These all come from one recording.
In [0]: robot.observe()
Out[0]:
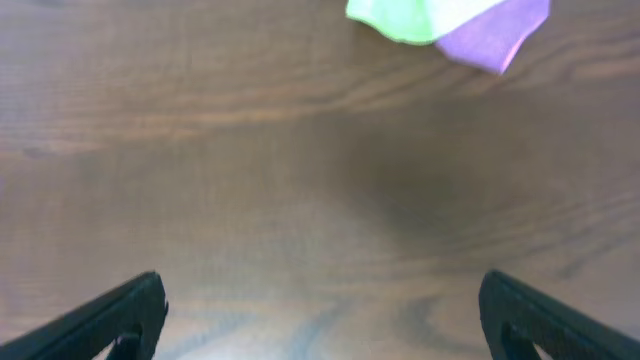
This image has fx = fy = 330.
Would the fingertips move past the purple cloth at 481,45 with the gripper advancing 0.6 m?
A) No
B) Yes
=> B
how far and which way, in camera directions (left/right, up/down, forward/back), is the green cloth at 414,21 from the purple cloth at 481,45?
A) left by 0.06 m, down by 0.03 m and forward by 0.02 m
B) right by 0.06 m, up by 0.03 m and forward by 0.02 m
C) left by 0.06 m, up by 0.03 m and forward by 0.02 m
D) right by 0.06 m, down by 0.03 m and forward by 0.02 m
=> C
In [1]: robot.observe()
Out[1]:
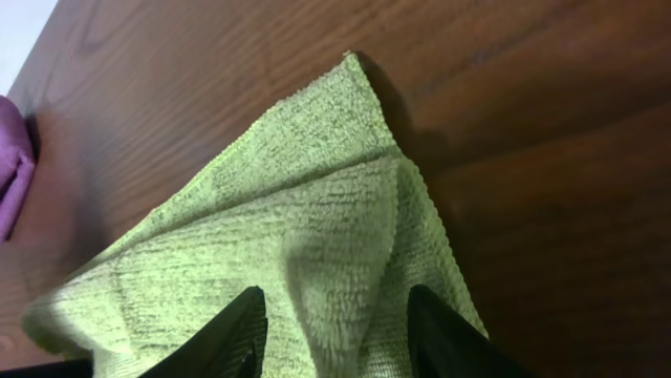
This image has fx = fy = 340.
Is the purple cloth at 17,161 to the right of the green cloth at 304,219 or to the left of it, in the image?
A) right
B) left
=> B
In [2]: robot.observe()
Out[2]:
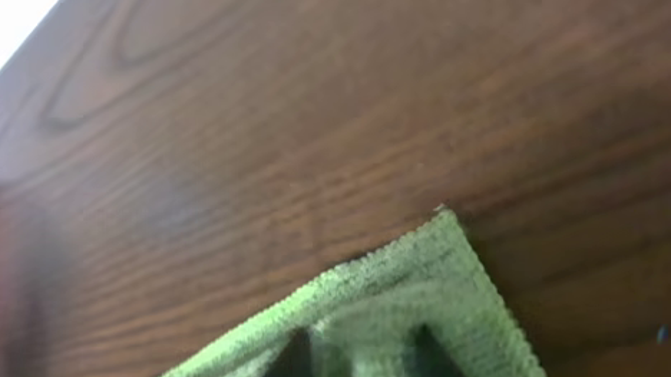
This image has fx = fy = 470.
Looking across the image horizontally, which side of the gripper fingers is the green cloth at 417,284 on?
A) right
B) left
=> A
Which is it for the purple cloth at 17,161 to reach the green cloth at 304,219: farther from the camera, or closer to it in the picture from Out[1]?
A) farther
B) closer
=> B
